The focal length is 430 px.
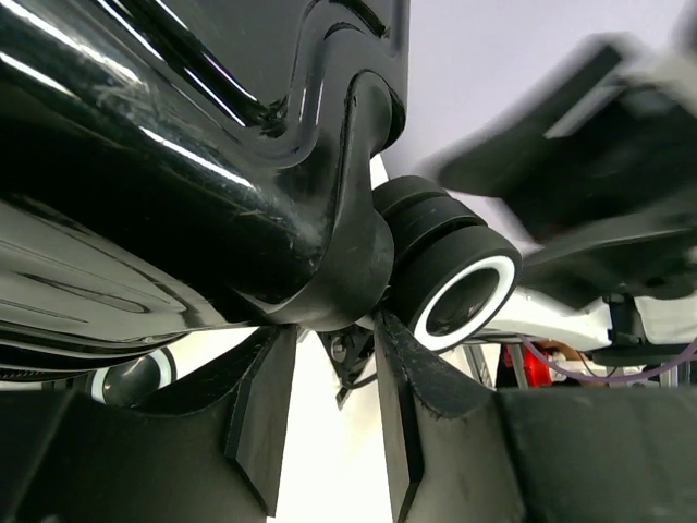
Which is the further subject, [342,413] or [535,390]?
[342,413]

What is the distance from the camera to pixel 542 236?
0.238m

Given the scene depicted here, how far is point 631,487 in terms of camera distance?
0.029 m

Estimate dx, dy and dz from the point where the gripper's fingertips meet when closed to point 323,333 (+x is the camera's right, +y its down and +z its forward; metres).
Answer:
(-0.026, 0.060, 0.339)

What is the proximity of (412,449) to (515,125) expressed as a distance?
179mm

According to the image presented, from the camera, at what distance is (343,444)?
48.9cm

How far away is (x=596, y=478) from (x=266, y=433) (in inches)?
3.48

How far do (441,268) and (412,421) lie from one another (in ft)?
0.249

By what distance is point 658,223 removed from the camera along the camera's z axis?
185 millimetres

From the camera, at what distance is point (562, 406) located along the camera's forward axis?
0.033 m

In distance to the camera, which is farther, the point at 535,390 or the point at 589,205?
the point at 589,205

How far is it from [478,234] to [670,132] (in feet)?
0.434

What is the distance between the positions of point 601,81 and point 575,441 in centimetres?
22.6

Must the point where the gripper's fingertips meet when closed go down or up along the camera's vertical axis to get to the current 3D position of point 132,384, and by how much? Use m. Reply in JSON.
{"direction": "down", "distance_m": 0.060}

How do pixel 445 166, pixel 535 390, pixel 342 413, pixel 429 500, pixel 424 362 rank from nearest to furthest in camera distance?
1. pixel 535 390
2. pixel 429 500
3. pixel 424 362
4. pixel 445 166
5. pixel 342 413

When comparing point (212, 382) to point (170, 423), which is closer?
point (170, 423)

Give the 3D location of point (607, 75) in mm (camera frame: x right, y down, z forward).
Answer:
(123, -92, 203)

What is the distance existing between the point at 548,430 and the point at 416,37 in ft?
2.339

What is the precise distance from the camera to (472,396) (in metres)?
0.073

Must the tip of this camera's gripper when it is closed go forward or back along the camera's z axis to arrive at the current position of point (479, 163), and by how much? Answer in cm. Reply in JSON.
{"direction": "forward", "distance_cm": 5.9}

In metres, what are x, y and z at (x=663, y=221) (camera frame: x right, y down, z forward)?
(0.138, -0.020, 0.186)

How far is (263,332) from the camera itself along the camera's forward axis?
0.386 feet

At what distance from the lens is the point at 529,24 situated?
58.0cm

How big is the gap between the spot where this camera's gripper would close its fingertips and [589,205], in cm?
16.0

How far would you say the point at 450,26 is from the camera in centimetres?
61.9

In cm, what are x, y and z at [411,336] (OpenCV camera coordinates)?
(1.6, 1.8, 11.4)

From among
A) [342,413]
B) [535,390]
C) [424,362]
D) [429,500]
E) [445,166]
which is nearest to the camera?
[535,390]
